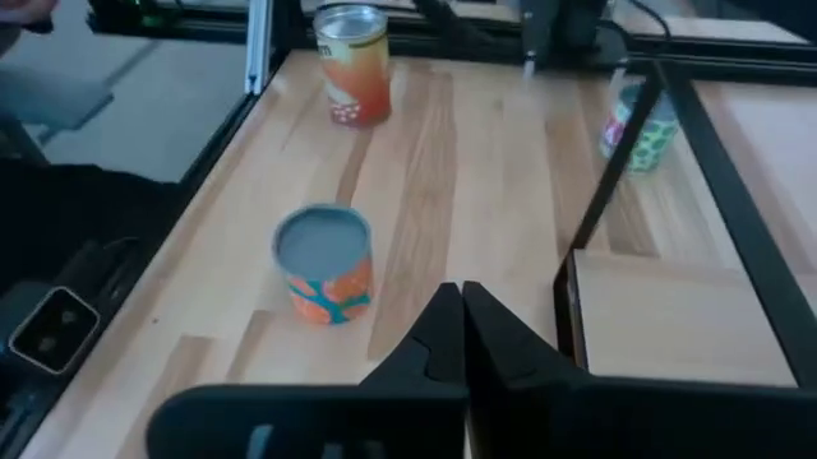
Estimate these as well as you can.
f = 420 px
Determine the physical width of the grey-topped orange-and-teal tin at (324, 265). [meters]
0.056 meters

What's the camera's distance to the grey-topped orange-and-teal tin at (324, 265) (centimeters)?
25.7 centimeters

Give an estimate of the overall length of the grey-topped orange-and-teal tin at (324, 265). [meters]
0.082 meters

